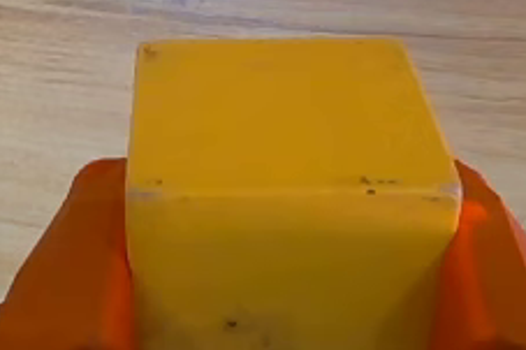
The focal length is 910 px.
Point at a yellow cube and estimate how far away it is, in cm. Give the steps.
Position in the image: (295, 193)
Edge pixels: (128, 223), (455, 223)
Size in the image = 455 - 128 = 327 px
Physical size ~ 4.2 cm
Distance = focal length * physical size / size in the image = 910 * 4.2 / 327 = 11.7 cm
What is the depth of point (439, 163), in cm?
12.0
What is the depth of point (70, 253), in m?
0.118
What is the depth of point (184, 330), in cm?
12.7
